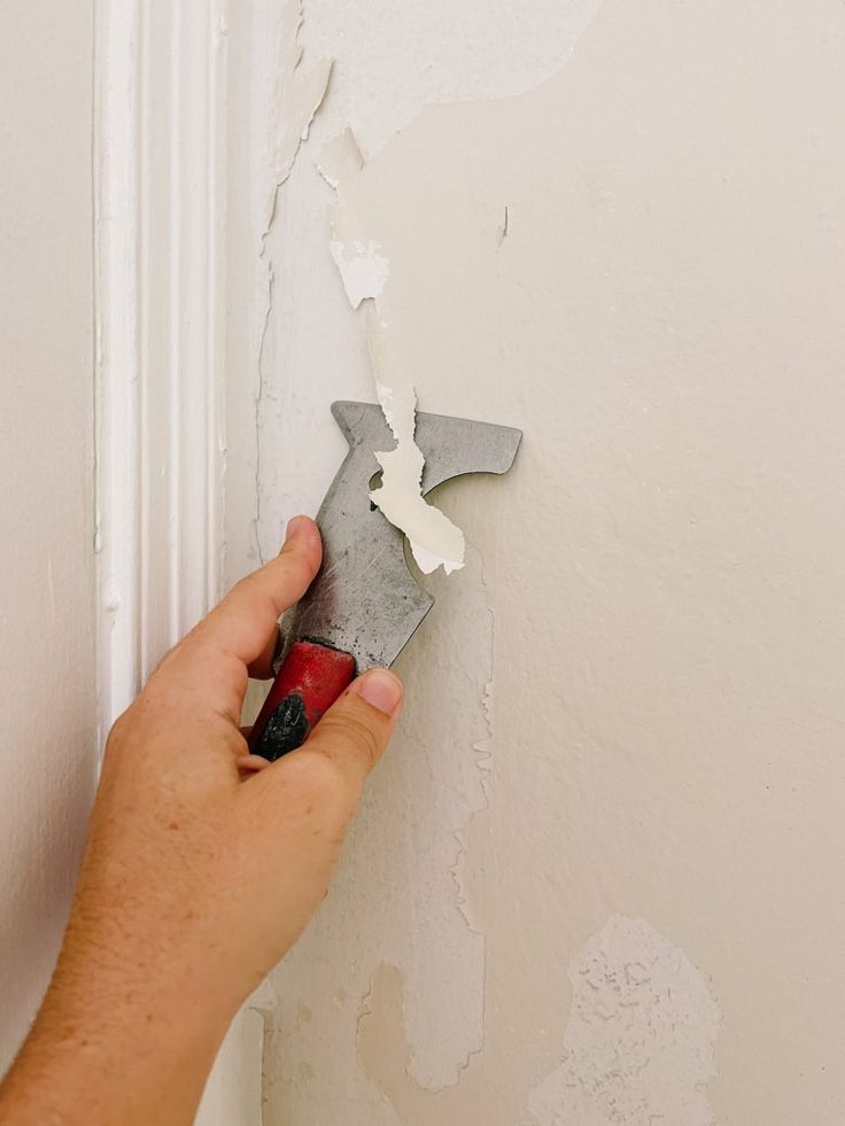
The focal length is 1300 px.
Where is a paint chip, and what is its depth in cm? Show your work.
Pixel: (386, 373)
Endpoints: (334, 139), (431, 573)
Apparent size = √((431 - 334)² + (573 - 139)²) = 445 px
Physical size ≈ 16.2 cm
Depth = focal length × physical size / apparent size = 1300 × 16.2 / 445 = 47.3 cm
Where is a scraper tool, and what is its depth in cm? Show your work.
Pixel: (363, 571)
Endpoints: (270, 760), (442, 416)
Apparent size = √((442 - 270)² + (760 - 416)²) = 385 px
Physical size ≈ 13.7 cm
Depth = focal length × physical size / apparent size = 1300 × 13.7 / 385 = 46.3 cm
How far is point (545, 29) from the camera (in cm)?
44.5
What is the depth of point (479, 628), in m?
0.472
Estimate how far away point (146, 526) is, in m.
0.461
